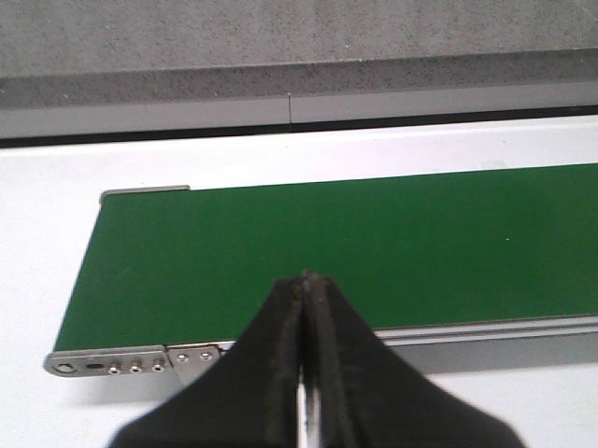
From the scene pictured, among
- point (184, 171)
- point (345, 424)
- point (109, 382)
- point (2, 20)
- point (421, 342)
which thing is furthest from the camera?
point (2, 20)

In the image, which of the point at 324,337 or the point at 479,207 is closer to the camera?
the point at 324,337

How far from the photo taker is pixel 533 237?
0.357 meters

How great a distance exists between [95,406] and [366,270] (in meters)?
0.226

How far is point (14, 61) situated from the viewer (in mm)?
520

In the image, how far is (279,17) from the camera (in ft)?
1.923

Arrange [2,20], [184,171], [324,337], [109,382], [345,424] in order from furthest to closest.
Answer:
[2,20], [184,171], [109,382], [324,337], [345,424]

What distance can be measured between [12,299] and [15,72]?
0.823ft

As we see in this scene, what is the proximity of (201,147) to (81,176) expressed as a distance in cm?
13.8

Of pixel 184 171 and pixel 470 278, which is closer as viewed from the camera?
pixel 470 278

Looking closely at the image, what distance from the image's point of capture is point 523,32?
0.541 m

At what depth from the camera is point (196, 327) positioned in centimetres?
31.2

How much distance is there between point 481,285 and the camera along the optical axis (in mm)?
327

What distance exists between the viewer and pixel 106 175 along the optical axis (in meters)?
0.528

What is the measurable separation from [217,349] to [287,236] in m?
0.104

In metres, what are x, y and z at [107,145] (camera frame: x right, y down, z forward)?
(-0.236, -0.072, 0.567)

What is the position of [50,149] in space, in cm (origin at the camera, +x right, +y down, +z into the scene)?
(-30.4, -6.5, 56.3)

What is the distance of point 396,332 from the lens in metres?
0.307

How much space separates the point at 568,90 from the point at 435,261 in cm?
36.1

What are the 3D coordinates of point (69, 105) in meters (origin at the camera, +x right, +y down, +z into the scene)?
(-0.262, -0.112, 0.526)

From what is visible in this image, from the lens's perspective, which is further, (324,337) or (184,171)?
(184,171)

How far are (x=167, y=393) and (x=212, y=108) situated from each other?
325 millimetres

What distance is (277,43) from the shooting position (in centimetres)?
53.6
